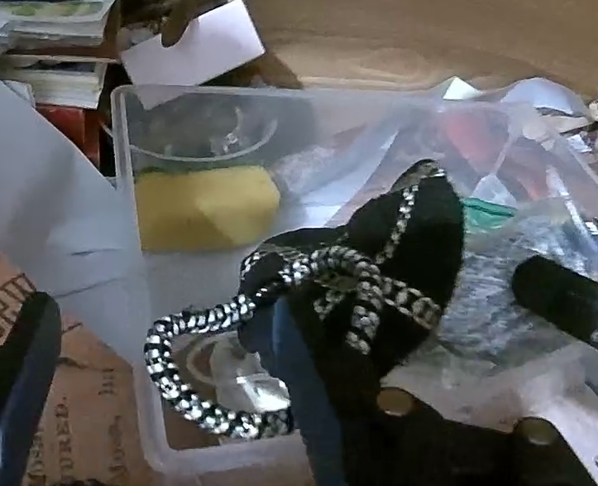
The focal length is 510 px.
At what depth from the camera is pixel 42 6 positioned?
169 millimetres

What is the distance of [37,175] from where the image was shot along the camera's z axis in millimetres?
194

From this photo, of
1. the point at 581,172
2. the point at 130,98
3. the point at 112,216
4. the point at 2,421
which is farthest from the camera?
the point at 581,172

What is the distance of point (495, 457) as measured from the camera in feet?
0.261

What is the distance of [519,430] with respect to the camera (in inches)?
3.15

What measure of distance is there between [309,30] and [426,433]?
0.311 meters

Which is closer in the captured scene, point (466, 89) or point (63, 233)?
point (63, 233)

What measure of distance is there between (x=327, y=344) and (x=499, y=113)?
9.73 inches

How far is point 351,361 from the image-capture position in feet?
0.323

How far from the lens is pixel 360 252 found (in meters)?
0.141

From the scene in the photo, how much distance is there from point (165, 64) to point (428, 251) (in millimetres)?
172

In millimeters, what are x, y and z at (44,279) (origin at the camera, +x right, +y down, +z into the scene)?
(-112, 18, 206)

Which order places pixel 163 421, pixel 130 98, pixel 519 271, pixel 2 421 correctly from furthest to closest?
pixel 130 98 > pixel 519 271 > pixel 163 421 > pixel 2 421

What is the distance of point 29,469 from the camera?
157 mm

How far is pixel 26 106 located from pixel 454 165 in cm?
26.8

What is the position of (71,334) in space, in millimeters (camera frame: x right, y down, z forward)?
(-82, 36, 173)

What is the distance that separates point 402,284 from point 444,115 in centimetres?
17.7

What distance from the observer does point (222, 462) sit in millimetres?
113

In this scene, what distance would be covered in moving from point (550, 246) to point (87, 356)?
18.2 centimetres

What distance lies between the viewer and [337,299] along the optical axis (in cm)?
13.3

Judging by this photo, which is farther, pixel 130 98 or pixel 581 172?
pixel 581 172

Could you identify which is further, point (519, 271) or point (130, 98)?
point (130, 98)

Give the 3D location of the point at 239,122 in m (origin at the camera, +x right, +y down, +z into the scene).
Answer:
(-0.029, -0.060, 0.249)
